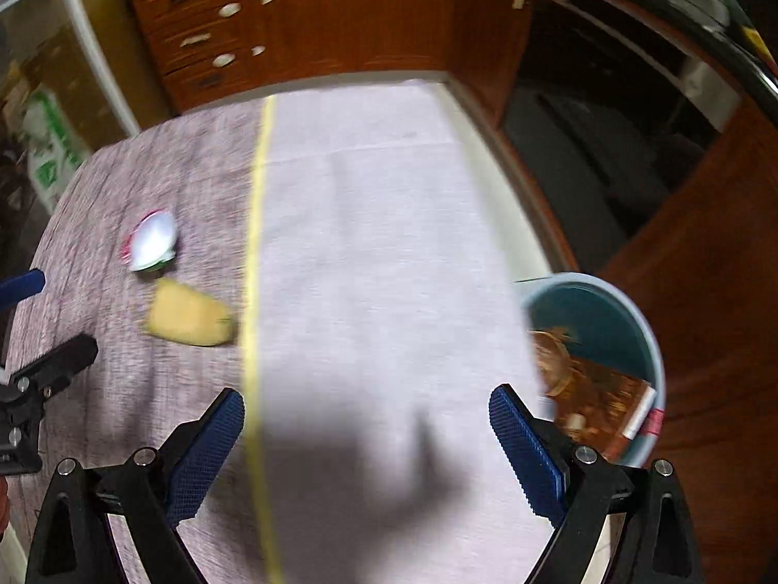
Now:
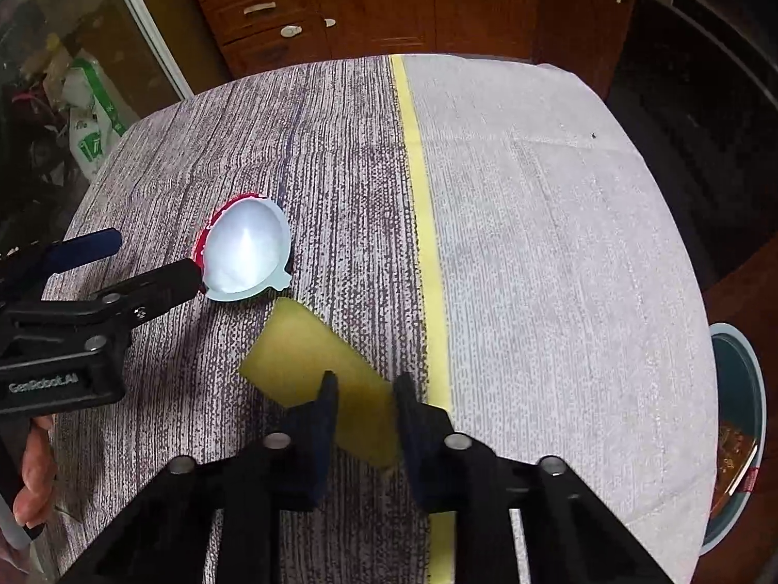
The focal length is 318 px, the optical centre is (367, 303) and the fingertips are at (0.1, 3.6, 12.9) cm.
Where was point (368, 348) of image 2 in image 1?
[213, 292]
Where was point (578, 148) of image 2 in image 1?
[391, 149]
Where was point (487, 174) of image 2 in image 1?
[306, 180]
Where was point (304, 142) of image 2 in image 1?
[196, 172]
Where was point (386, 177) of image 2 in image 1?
[239, 192]
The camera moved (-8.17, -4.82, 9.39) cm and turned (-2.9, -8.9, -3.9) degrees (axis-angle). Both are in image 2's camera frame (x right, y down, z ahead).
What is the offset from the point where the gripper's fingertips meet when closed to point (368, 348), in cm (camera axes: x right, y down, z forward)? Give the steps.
Match in image 1: (213, 292)
Lens distortion: too large to triangulate
Depth by eye ≈ 14.7 cm
Right of the camera = (x − centre x) × depth / focal length = (368 − 367) × 14.7 / 318 = 0.0 cm
Down from the camera = (y − centre y) × depth / focal length = (348 − 303) × 14.7 / 318 = 2.1 cm
From the fingertips = (right, down, depth) − fingertips = (0.0, 2.1, 14.7) − (0.1, 3.6, 12.9) = (-0.1, -1.5, 1.8) cm
Between the fingers? no
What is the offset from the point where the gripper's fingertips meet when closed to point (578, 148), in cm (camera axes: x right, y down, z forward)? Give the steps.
Match in image 1: (391, 149)
Lens distortion: too large to triangulate
Depth by eye ≈ 17.9 cm
Right of the camera ≈ 15.9 cm
Down from the camera ≈ -11.6 cm
From the fingertips = (right, down, depth) − fingertips = (15.9, -11.6, 17.9) − (0.1, 3.6, 12.9) = (15.8, -15.2, 5.0) cm
Between the fingers? no
